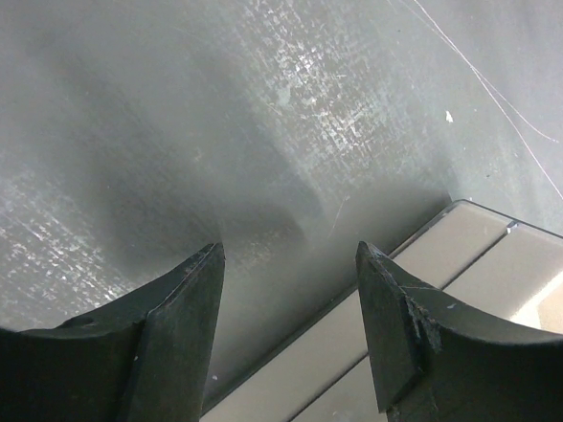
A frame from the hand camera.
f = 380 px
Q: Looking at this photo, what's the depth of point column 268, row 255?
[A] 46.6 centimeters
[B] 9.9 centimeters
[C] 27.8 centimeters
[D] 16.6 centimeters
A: D
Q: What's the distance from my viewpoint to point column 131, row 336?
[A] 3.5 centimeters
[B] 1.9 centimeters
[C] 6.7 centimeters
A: C
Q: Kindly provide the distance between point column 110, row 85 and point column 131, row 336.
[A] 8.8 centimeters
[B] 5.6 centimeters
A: A
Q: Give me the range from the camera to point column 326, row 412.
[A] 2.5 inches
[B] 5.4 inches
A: B
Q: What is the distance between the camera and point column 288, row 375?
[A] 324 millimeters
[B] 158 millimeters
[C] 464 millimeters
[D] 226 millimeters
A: B
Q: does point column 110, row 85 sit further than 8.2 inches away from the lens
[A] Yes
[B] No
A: B
